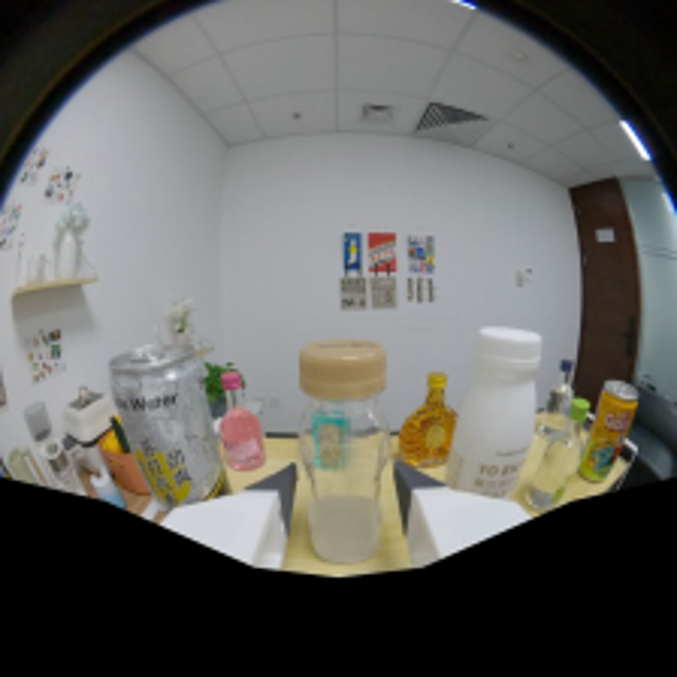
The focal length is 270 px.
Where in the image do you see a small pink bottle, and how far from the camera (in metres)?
[243, 436], 0.225 metres

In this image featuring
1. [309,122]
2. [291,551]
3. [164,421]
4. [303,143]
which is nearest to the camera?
[164,421]

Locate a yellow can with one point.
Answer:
[608,430]

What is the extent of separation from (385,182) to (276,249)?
98.3cm

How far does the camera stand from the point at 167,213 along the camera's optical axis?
1.085 meters

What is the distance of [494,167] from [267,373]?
2.718 meters

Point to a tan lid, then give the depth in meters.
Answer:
(343,370), 0.101 meters

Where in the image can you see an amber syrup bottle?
(427, 427)

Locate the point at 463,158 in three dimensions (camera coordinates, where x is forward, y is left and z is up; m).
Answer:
(1.680, -1.087, 1.581)

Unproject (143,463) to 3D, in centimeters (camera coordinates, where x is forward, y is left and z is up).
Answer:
(9.7, 10.2, -6.5)

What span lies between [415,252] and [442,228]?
31.7 cm

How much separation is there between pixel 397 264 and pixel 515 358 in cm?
187.4

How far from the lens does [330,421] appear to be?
0.107 m

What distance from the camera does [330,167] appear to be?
172.6cm

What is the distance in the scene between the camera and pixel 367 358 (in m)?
0.102

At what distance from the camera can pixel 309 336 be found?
1.958 m

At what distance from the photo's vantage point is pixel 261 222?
180.4cm

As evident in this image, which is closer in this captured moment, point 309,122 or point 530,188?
point 309,122

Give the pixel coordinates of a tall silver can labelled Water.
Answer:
(158,427)

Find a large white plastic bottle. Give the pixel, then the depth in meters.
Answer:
[497,412], 0.114 meters

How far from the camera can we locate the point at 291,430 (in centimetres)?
210.4

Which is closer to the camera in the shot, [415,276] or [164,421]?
[164,421]

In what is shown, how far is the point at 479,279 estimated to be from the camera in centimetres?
187.2
